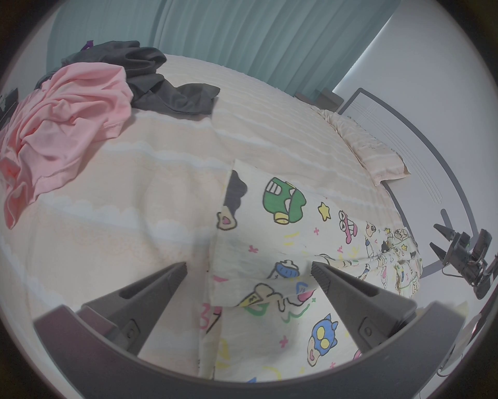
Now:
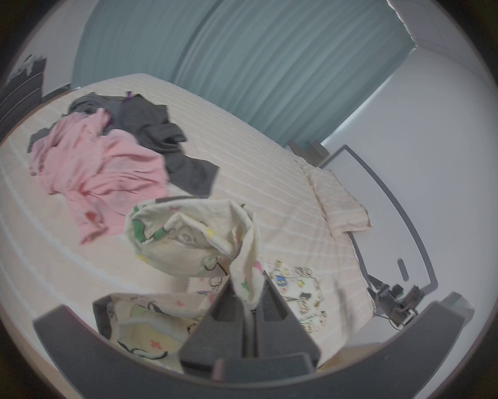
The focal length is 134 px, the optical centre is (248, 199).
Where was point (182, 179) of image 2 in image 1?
[161, 100]
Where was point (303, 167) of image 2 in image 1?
[321, 113]
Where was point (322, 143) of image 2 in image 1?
[333, 90]
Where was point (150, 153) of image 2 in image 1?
[105, 67]
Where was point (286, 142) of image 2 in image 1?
[294, 94]
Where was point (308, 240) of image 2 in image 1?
[359, 186]
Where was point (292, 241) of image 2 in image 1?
[346, 186]
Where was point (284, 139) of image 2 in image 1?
[290, 90]
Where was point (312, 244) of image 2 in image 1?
[363, 191]
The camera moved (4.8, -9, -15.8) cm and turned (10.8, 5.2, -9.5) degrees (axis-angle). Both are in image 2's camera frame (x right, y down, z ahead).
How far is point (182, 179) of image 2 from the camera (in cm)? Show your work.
Same point in image 1: (161, 100)
Lens distortion: too large to triangulate
Estimated depth ≈ 32.8 cm
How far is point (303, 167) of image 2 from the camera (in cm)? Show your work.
Same point in image 1: (321, 113)
Lens distortion: too large to triangulate
Estimated depth ≈ 107.6 cm
